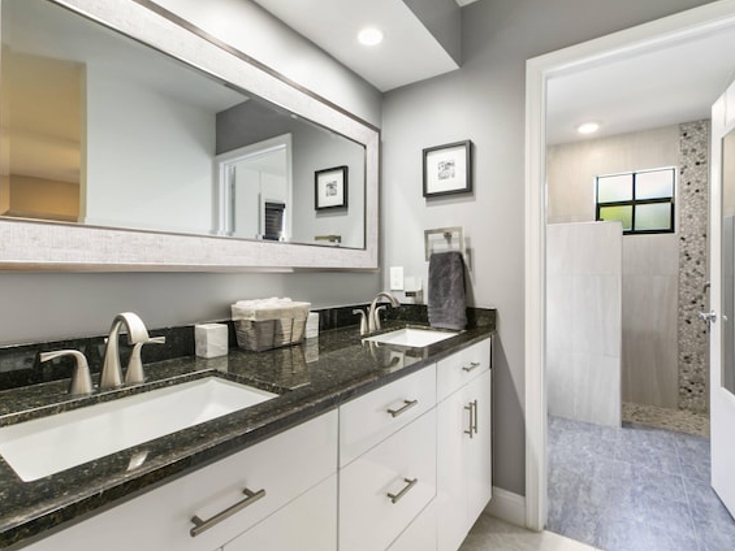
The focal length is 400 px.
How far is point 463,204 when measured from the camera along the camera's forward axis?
211 cm

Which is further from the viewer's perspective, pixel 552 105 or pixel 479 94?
pixel 552 105

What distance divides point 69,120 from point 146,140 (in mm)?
202

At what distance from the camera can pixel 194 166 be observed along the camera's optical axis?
135cm

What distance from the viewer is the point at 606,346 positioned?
10.5 feet

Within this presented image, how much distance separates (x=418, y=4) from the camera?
172 cm

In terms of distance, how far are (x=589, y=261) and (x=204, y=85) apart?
122 inches

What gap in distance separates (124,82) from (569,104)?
3.11 metres

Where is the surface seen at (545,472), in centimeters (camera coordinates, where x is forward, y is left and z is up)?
(195, -85, -95)

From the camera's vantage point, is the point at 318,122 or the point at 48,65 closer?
the point at 48,65

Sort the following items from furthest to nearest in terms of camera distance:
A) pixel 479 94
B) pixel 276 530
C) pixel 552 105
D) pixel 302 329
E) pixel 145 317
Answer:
pixel 552 105 → pixel 479 94 → pixel 302 329 → pixel 145 317 → pixel 276 530

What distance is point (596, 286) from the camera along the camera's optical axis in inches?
128

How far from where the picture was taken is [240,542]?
0.72 m

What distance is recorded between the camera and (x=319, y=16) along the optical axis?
167 centimetres

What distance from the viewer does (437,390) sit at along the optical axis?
146 centimetres

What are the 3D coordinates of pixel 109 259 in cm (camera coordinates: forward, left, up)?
(111, 74, 5)

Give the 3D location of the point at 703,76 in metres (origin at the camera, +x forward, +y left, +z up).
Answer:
(2.69, -2.18, 1.30)

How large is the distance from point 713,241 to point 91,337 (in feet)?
9.17

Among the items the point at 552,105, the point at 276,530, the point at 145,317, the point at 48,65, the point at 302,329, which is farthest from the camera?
the point at 552,105

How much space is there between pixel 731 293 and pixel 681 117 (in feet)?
7.11

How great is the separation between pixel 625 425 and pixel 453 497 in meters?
2.33

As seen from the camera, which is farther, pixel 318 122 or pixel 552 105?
pixel 552 105

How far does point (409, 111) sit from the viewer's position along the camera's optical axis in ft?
7.53
